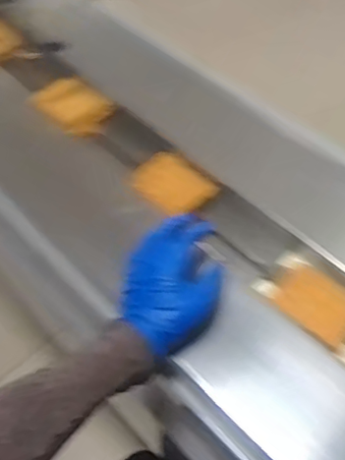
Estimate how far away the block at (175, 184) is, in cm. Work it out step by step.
Edge pixels: (143, 163), (200, 207)
True span ≈ 9.3 cm
Apparent span = √((200 − 143)² + (207 − 163)²) = 72 px
Focal length ≈ 560 px
Depth = focal length × true span / apparent span = 560 × 9.3 / 72 = 72.3 cm
